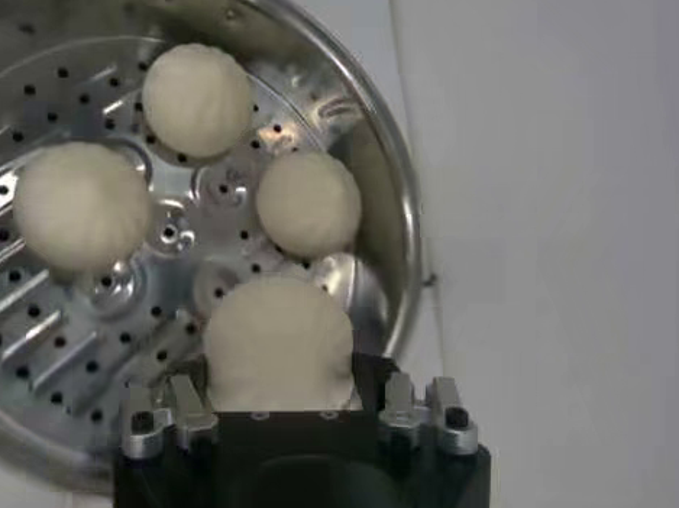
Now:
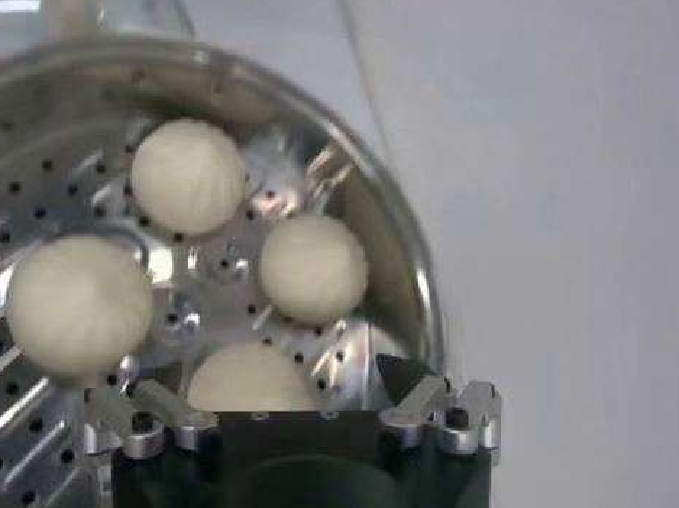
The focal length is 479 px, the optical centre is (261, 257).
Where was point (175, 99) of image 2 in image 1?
[194, 21]
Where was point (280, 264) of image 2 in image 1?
[277, 195]
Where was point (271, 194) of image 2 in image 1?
[278, 127]
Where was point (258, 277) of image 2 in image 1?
[255, 205]
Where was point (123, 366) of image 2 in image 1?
[117, 270]
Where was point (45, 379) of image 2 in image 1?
[45, 272]
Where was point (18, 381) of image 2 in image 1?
[20, 270]
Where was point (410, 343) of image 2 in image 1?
[393, 288]
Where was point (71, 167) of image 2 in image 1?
[86, 77]
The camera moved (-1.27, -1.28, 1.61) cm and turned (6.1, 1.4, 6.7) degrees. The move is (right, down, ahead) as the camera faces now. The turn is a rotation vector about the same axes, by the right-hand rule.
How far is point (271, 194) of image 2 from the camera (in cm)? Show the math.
In image 1: (278, 127)
Lens distortion: small
Without the rotation = (278, 127) rotated by (-6.1, -1.4, -6.7) degrees = (254, 180)
Disparity in x = 254 − 271 = -17 px
Pixels from centre = 254 − 261 = -7 px
Depth = (focal length × move right − pixels from centre × move ahead) ÷ disparity = (479 × (-1.27) − (-7) × 1.61) ÷ (-17) = (-608.33 − (-11.27)) ÷ (-17) = -597.06 ÷ (-17) = 35.1 cm
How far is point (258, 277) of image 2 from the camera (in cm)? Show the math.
In image 1: (255, 205)
Lens distortion: small
Without the rotation = (255, 205) rotated by (-6.1, -1.4, -6.7) degrees = (240, 258)
Disparity in y = 258 − 277 = -19 px
Pixels from centre = 258 − 257 = 1 px
Depth = (focal length × move down − pixels from centre × move ahead) ÷ disparity = (479 × (-1.28) − 1 × 1.61) ÷ (-19) = (-613.12 − 1.61) ÷ (-19) = -614.73 ÷ (-19) = 32.4 cm
